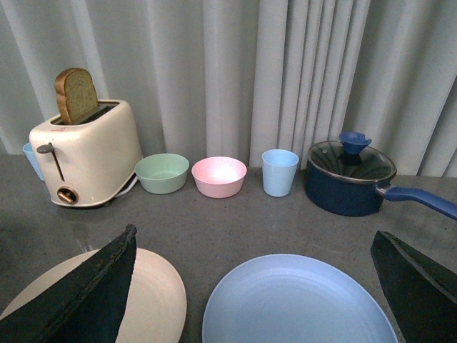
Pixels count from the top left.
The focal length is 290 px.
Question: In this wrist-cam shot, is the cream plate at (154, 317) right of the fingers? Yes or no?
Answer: No

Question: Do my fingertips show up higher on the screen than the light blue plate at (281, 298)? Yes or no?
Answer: Yes

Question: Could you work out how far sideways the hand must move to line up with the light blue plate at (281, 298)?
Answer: 6.3 cm right

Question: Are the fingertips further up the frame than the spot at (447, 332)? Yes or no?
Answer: Yes

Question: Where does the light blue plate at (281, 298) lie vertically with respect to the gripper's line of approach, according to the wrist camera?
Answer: 26.8 cm down

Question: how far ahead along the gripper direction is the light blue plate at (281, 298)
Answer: 17.4 cm

